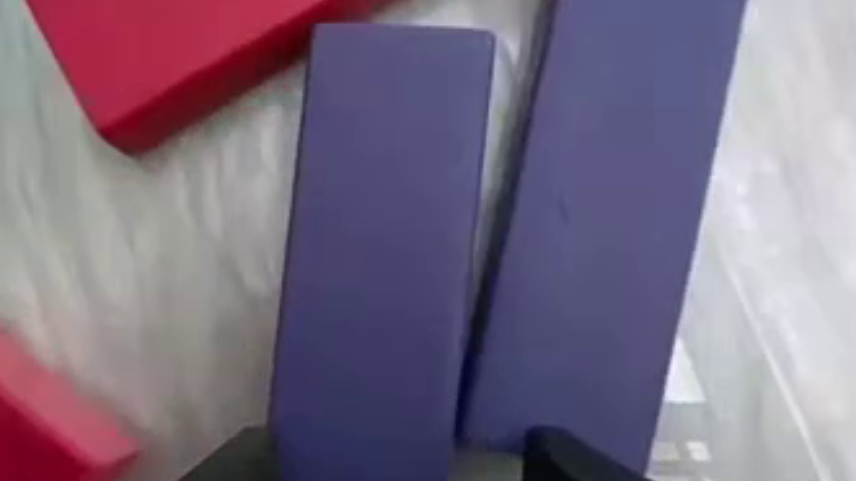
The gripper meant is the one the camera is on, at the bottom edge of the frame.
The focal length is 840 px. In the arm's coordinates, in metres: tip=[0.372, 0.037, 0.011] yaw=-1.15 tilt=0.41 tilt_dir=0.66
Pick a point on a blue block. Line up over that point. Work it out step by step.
Blue block: at (378, 272)
Going straight down, the gripper lands at: (407, 465)
Error right in the picture ≈ -0.004 m
Error up in the picture ≈ 0.025 m
Picture right, in the arm's axes = (cos(yaw), sin(yaw)) = (cos(-1.15), sin(-1.15)) = (0.408, -0.913)
Picture up, in the arm's axes = (-sin(yaw), cos(yaw)) = (0.913, 0.408)
Move = error right · picture right + error up · picture up = -0.004 · (0.408, -0.913) + 0.025 · (0.913, 0.408) = (0.021, 0.014) m
Goal = tip + move = (0.372, 0.037) + (0.021, 0.014) = (0.393, 0.051) m
Length of the move = √(0.021² + 0.014²) = 0.025 m
Lined up already (within 0.02 m)? 0.025 ≥ 0.02, so no
